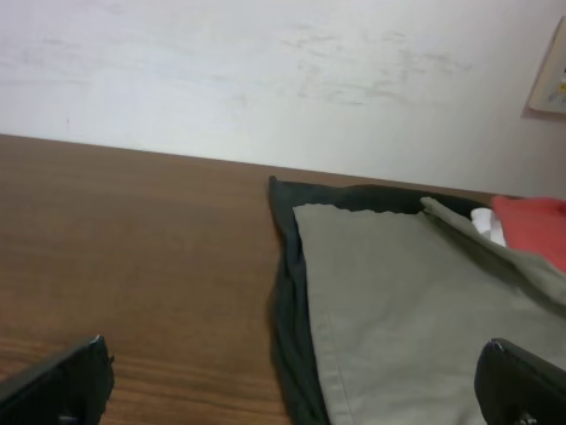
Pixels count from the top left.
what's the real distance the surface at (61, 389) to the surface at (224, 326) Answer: roughly 26 centimetres
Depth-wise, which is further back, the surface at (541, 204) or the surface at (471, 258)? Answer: the surface at (541, 204)
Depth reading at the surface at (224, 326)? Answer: roughly 33 centimetres
